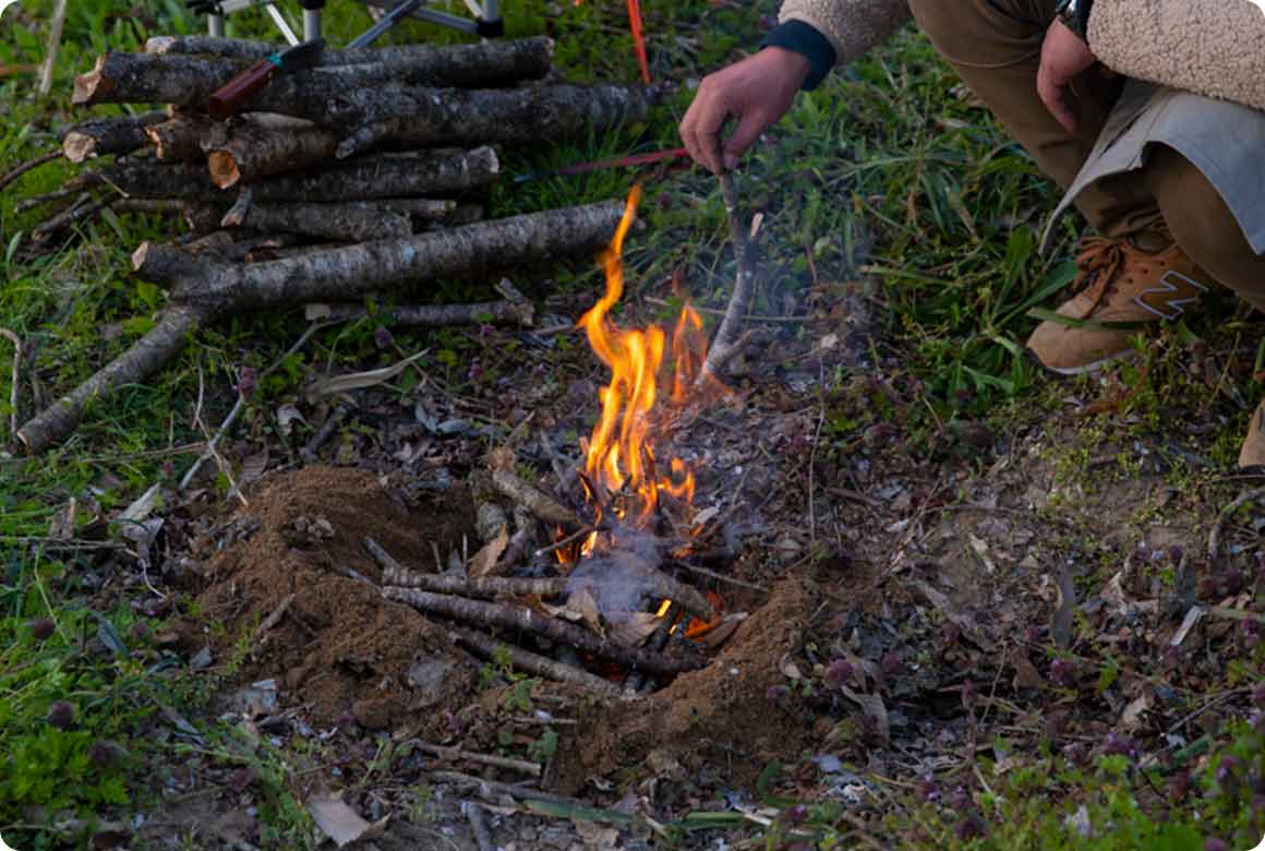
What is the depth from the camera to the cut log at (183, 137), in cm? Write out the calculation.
Edges: (146, 129), (211, 128)
True span across the view ≈ 20.6 cm
Span in the image = √((211 − 146)² + (129 − 128)²) = 65 px
Focal length ≈ 1410 px
Distance from the camera = focal length × true span / span in the image = 1410 × 20.6 / 65 = 446.9 cm
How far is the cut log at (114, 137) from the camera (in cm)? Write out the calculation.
Edges: (62, 141), (164, 121)
True span across the view ≈ 34.0 cm
Span in the image = √((164 − 62)² + (141 − 121)²) = 104 px
Distance from the camera = focal length × true span / span in the image = 1410 × 34.0 / 104 = 461.0 cm
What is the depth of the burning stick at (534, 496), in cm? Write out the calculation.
Edges: (491, 472), (576, 527)
True span across the view ≈ 27.2 cm
Span in the image = √((576 − 491)² + (527 − 472)²) = 101 px
Distance from the camera = focal length × true span / span in the image = 1410 × 27.2 / 101 = 379.7 cm
